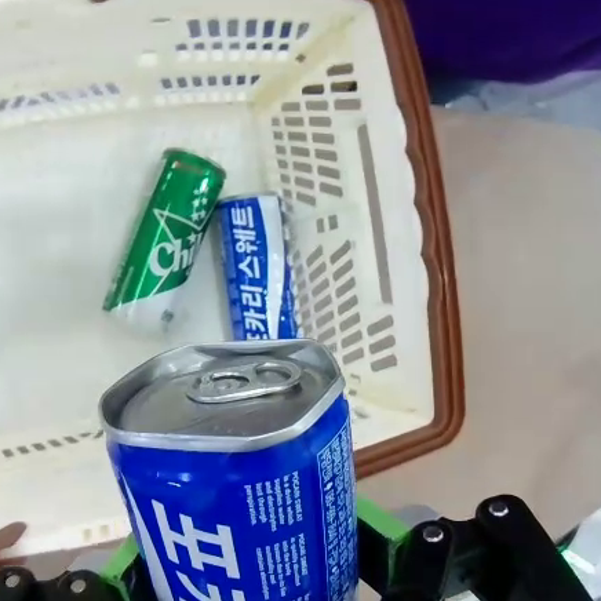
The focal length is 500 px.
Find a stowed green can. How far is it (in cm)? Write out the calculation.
Position in the image: (156, 266)
Edges: (133, 323), (199, 157)
Size in pixels = √((199 - 133)² + (323 - 157)²) = 179 px
Real size ≈ 13.2 cm
Distance = focal length · real size / size in pixels = 500 · 13.2 / 179 = 36.9 cm
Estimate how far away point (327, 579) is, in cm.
9.8
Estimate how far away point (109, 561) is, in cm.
11.0
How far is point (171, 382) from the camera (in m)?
0.11
